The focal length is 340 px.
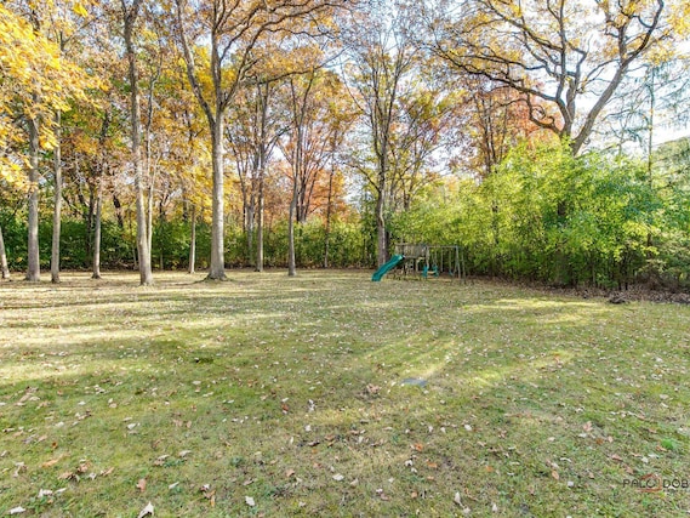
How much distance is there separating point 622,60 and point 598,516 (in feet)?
44.5

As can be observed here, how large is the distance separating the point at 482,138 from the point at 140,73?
1646 centimetres

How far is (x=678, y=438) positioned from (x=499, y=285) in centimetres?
1059

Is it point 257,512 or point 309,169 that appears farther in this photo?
point 309,169

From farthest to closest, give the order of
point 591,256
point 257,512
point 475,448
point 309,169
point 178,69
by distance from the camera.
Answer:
point 309,169, point 178,69, point 591,256, point 475,448, point 257,512

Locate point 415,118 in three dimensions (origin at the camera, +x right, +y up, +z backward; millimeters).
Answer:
(3748, 7450, -18193)

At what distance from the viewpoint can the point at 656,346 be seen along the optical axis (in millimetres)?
5019

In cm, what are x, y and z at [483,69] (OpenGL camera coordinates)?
(527, 720, -1301)

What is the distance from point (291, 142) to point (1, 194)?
53.9 feet

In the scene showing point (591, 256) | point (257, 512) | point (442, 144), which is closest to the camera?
point (257, 512)

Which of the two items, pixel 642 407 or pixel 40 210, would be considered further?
pixel 40 210

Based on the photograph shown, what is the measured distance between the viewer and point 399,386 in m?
3.62

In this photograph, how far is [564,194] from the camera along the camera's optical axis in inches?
394

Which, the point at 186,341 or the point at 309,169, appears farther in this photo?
the point at 309,169

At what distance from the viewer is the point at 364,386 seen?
11.9 feet

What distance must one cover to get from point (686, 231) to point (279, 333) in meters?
10.6

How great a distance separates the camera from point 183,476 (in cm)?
226

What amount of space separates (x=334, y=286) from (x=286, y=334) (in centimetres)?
682

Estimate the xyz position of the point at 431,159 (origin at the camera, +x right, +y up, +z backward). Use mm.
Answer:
(5367, 6167, -21285)

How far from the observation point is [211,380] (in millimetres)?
3771

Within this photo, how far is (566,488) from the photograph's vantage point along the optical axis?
213cm

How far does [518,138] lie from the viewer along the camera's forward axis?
17.8 metres

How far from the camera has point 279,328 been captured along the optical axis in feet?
19.6
